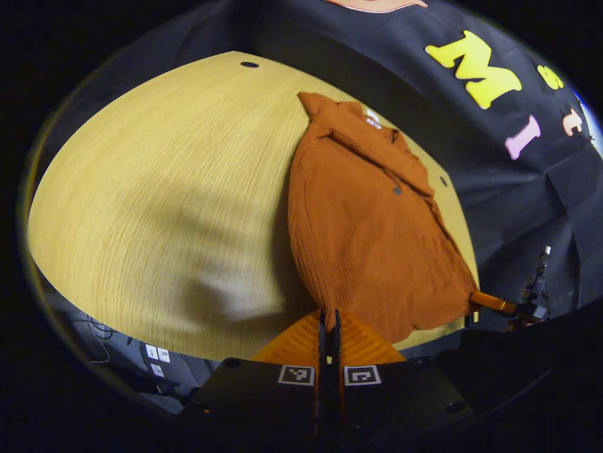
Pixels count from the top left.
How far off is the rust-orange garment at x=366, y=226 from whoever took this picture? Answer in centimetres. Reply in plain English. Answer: Close to 25.1cm.
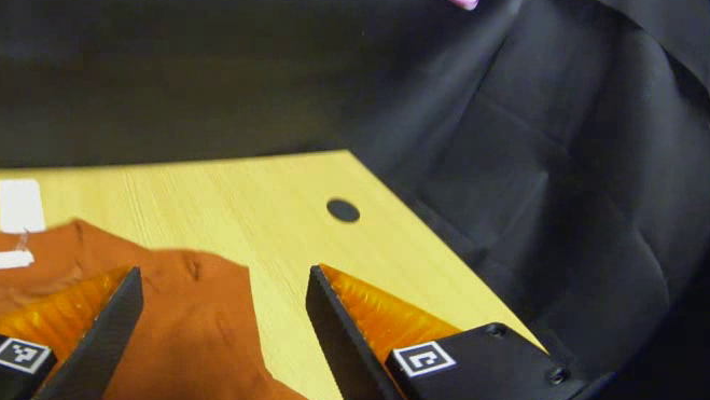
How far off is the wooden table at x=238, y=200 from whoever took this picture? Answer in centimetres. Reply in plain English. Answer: Close to 43.9cm.
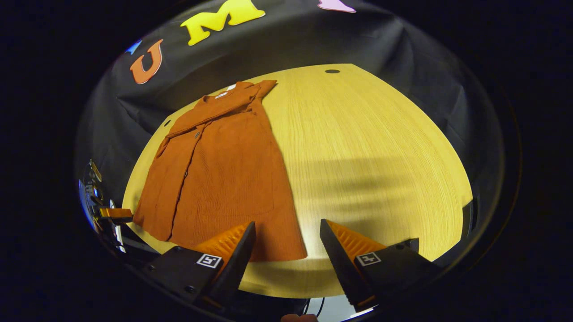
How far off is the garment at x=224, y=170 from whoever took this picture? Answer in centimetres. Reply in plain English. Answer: Close to 22.3cm.
